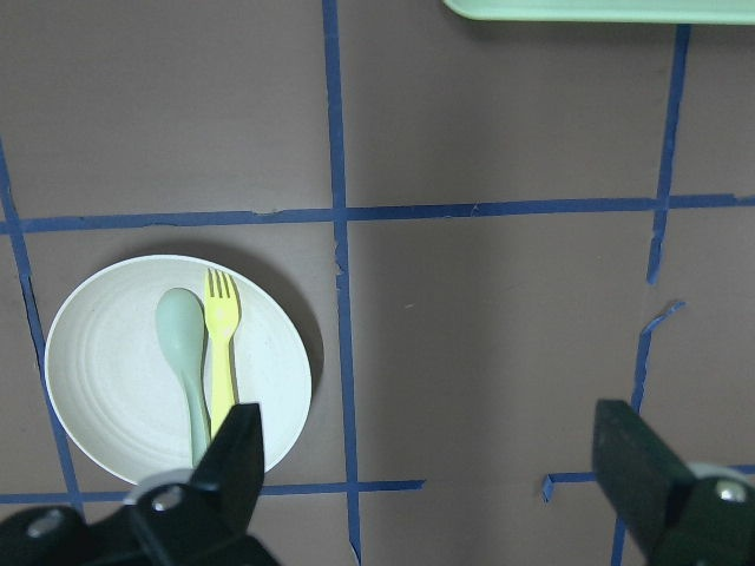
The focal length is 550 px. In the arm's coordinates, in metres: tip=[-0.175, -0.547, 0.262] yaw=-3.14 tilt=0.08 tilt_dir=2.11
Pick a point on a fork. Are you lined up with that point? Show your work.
Fork: at (221, 301)
Where the gripper would land: (395, 237)
Gap right in the picture ≈ -0.130 m
Gap up in the picture ≈ -0.043 m
Picture right, in the arm's axes = (cos(yaw), sin(yaw)) = (cos(-3.14), sin(-3.14)) = (-1.000, -0.002)
Picture up, in the arm's axes = (-sin(yaw), cos(yaw)) = (0.002, -1.000)
Move = gap right · picture right + gap up · picture up = -0.130 · (-1.000, -0.002) + (-0.043) · (0.002, -1.000) = (0.130, 0.043) m
Target = tip + move = (-0.175, -0.547) + (0.130, 0.043) = (-0.045, -0.504) m
Distance to move = √(0.130² + 0.043²) = 0.137 m
Lined up (within 0.02 m)? 0.137 ≥ 0.02, so no
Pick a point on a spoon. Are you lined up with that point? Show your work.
Spoon: at (179, 317)
Where the gripper would land: (395, 237)
Gap right in the picture ≈ -0.165 m
Gap up in the picture ≈ -0.057 m
Picture right, in the arm's axes = (cos(yaw), sin(yaw)) = (cos(-3.14), sin(-3.14)) = (-1.000, -0.002)
Picture up, in the arm's axes = (-sin(yaw), cos(yaw)) = (0.002, -1.000)
Move = gap right · picture right + gap up · picture up = -0.165 · (-1.000, -0.002) + (-0.057) · (0.002, -1.000) = (0.165, 0.057) m
Target = tip + move = (-0.175, -0.547) + (0.165, 0.057) = (-0.010, -0.490) m
Distance to move = √(0.165² + 0.057²) = 0.175 m
Lined up (within 0.02 m)? 0.175 ≥ 0.02, so no
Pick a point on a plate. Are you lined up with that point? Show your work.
Plate: at (116, 394)
Where the gripper would land: (395, 237)
Gap right in the picture ≈ -0.227 m
Gap up in the picture ≈ -0.124 m
Picture right, in the arm's axes = (cos(yaw), sin(yaw)) = (cos(-3.14), sin(-3.14)) = (-1.000, -0.002)
Picture up, in the arm's axes = (-sin(yaw), cos(yaw)) = (0.002, -1.000)
Move = gap right · picture right + gap up · picture up = -0.227 · (-1.000, -0.002) + (-0.124) · (0.002, -1.000) = (0.227, 0.124) m
Target = tip + move = (-0.175, -0.547) + (0.227, 0.124) = (0.052, -0.423) m
Distance to move = √(0.227² + 0.124²) = 0.259 m
Lined up (within 0.02 m)? 0.259 ≥ 0.02, so no
